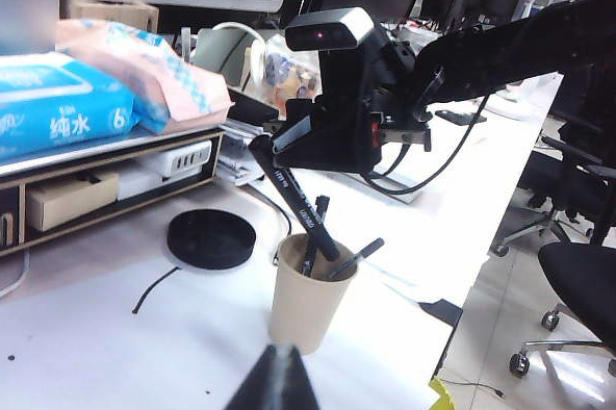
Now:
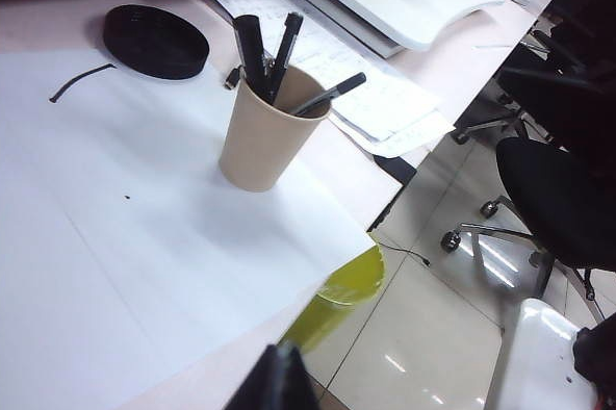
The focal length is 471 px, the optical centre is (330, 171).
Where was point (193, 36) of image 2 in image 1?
[240, 226]
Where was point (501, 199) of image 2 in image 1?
[559, 307]
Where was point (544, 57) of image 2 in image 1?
[560, 158]
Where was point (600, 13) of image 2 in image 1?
[601, 107]
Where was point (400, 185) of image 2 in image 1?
[450, 328]
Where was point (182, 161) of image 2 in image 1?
[248, 346]
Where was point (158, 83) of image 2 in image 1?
[217, 274]
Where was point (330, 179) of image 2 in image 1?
[382, 336]
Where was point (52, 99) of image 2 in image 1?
[134, 310]
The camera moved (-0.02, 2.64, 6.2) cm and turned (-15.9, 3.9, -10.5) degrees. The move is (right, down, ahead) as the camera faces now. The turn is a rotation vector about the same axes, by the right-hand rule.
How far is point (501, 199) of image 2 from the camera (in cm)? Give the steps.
Same point in image 1: (559, 307)
Lens distortion: small
Without the rotation = (559, 307) rotated by (15.9, -3.9, 10.5) degrees = (496, 205)
Disparity in y = 205 − 199 = 6 px, too small to triangulate
Estimated depth ≈ 194.8 cm
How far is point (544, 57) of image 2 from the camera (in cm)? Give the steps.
Same point in image 1: (560, 158)
Lens distortion: small
Without the rotation = (560, 158) rotated by (15.9, -3.9, 10.5) degrees = (539, 66)
Disparity in y = 66 − 57 = 9 px, too small to triangulate
Estimated depth ≈ 229.6 cm
